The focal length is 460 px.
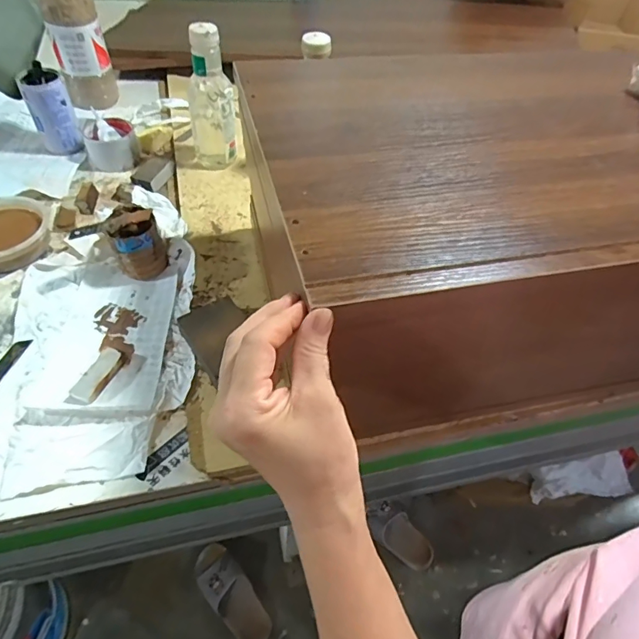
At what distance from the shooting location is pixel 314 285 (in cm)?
28.1

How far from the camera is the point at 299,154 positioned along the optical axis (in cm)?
37.2

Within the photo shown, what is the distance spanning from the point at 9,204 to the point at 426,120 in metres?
0.576

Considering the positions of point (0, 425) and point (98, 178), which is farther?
point (98, 178)

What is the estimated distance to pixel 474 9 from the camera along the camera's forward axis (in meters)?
1.004

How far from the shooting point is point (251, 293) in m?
0.598

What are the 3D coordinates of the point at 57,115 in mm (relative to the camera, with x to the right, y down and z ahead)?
(-423, -329, 740)

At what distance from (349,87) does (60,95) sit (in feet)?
1.751

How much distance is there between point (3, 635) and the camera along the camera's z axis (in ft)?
2.651

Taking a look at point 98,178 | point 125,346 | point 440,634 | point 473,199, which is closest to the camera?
point 473,199

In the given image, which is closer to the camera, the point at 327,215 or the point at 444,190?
the point at 327,215

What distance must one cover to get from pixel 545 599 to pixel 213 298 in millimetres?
457

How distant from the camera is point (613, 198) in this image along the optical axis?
1.185 feet

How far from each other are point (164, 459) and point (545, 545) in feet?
3.921

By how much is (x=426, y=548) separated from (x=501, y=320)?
1.065 m

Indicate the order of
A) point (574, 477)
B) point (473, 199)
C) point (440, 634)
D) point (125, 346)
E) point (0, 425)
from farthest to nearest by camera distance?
1. point (440, 634)
2. point (574, 477)
3. point (125, 346)
4. point (0, 425)
5. point (473, 199)

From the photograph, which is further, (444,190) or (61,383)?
(61,383)

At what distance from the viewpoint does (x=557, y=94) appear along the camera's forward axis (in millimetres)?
478

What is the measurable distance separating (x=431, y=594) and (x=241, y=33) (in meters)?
1.388

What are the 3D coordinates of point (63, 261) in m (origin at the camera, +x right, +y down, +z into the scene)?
(-0.350, -0.079, 0.625)

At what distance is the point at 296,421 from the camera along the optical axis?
0.795ft

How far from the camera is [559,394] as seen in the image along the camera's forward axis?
0.506 m

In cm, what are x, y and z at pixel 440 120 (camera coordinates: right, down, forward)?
(11.2, -18.4, 42.4)
